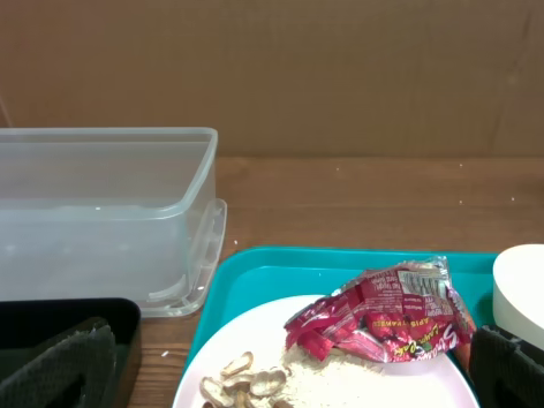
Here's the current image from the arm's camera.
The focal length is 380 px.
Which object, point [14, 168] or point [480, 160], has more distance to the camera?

point [480, 160]

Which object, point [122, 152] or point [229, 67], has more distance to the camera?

point [229, 67]

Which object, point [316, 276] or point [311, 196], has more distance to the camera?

point [311, 196]

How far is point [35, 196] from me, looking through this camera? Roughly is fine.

47 centimeters

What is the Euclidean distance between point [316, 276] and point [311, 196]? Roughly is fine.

16 centimeters

